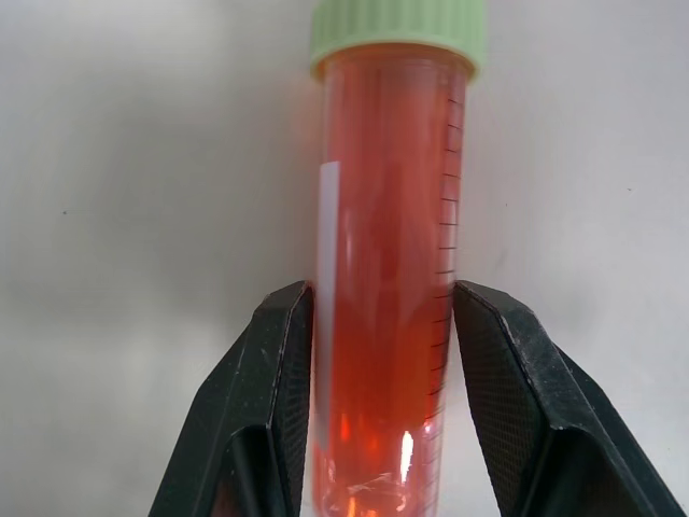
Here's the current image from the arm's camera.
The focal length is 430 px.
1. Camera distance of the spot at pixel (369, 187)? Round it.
8cm.
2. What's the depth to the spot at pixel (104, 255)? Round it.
10cm.
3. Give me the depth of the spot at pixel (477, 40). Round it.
8cm.
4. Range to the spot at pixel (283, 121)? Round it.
9cm.
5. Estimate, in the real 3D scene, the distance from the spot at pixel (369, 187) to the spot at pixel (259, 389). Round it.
4cm.
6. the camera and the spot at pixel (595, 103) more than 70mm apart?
Yes.
